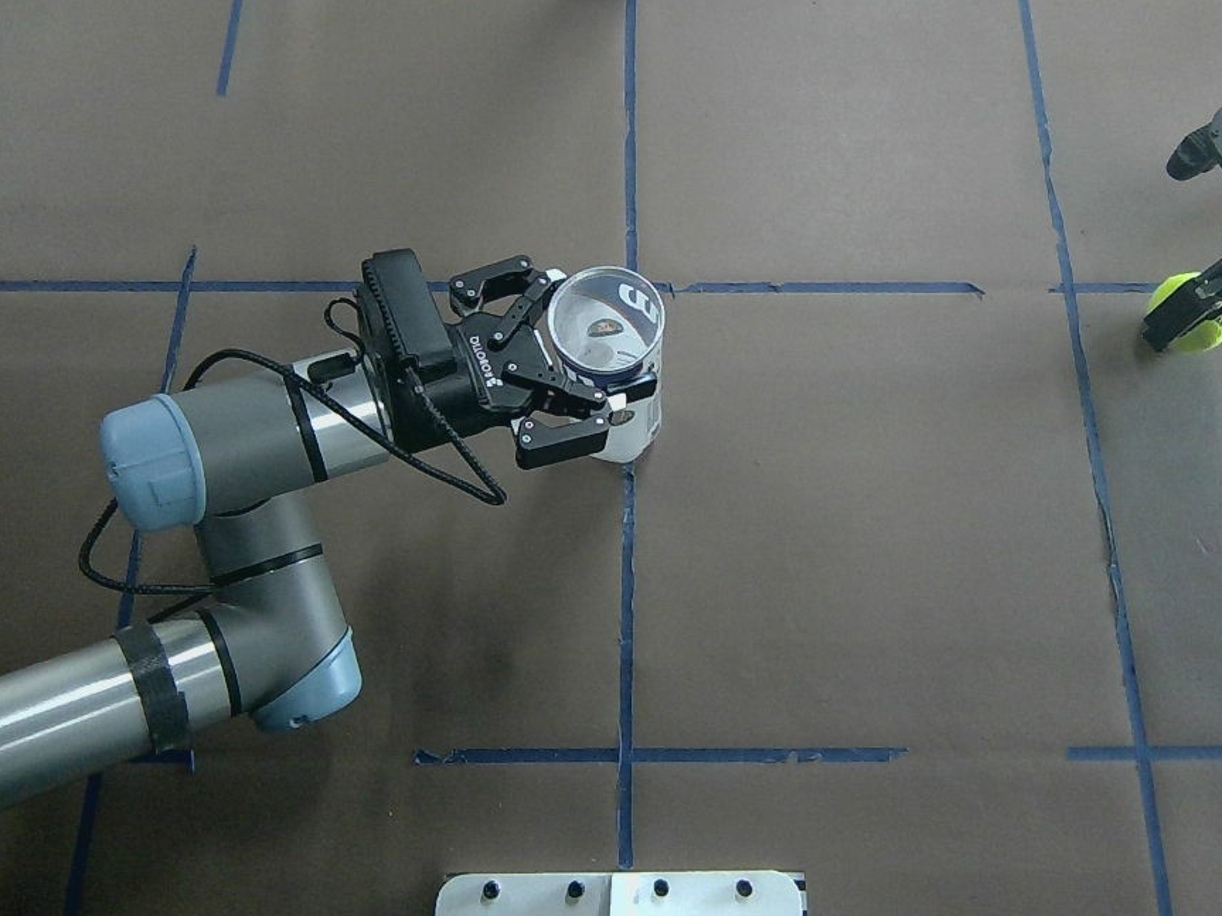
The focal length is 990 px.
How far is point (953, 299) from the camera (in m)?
0.90
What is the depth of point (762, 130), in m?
0.96
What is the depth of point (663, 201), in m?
0.93
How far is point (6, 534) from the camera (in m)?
0.81
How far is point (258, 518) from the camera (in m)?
0.65
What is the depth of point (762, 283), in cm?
89.8
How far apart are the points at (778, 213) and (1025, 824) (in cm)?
55.3
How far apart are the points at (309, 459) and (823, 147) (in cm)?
58.9
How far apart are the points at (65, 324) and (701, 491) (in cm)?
58.4
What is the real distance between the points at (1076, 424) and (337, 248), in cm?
67.7
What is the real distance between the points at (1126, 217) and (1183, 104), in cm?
15.6
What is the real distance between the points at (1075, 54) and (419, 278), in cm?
75.3
